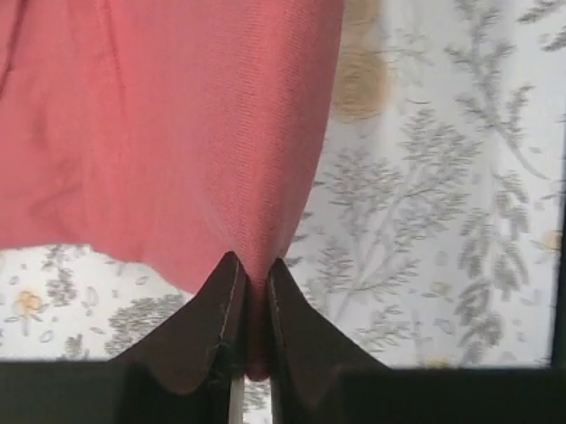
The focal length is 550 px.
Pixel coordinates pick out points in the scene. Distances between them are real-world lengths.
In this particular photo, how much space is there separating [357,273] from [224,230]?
0.581 ft

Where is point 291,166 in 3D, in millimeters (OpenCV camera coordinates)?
(2, -12, 145)

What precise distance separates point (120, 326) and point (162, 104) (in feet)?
0.447

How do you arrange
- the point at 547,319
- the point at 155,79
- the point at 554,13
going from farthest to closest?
the point at 547,319, the point at 554,13, the point at 155,79

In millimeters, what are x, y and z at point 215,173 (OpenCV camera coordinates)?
(-18, -10, 145)

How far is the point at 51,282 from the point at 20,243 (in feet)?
0.095

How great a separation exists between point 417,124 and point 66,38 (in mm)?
190

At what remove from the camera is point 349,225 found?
1.006ft

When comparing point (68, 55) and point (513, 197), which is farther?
point (513, 197)

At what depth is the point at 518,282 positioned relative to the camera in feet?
1.011

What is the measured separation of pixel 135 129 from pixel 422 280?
0.576ft

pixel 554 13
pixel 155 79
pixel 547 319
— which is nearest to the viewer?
pixel 155 79

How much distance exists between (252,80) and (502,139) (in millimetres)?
200

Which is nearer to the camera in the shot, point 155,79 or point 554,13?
point 155,79

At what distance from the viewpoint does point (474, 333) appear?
313 mm

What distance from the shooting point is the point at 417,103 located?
29.6 cm

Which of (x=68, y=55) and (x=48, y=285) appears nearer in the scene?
(x=68, y=55)

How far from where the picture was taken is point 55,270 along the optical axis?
316mm

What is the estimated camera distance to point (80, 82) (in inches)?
11.07

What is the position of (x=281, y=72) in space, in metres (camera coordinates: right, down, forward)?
(0.000, -0.036, 0.140)

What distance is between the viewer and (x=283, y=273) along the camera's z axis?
0.422 feet

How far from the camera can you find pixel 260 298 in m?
0.130

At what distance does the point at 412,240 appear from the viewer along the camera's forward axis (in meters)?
0.307
